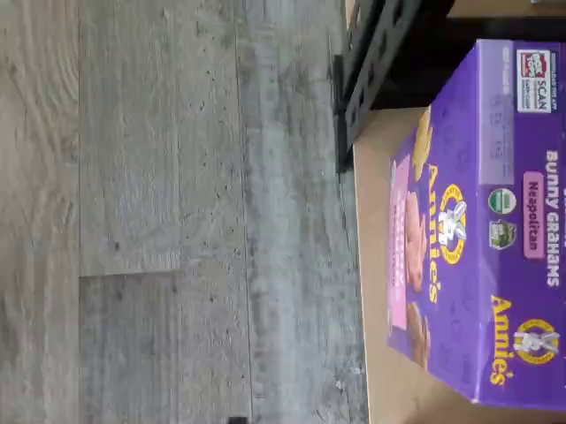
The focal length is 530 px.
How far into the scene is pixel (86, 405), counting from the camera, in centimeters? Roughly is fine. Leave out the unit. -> 45
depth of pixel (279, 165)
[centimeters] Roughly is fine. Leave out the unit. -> 47
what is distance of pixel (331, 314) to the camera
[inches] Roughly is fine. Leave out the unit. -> 18
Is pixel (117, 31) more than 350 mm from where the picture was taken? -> Yes
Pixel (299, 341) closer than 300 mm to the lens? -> No
